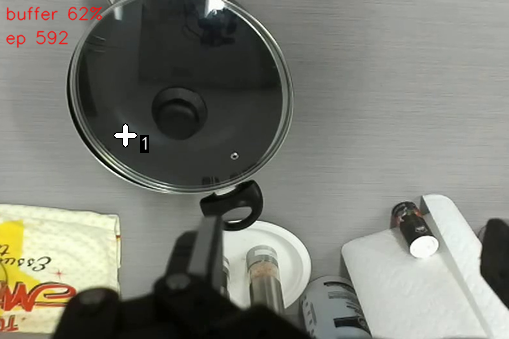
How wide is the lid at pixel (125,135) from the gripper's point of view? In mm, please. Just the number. 241
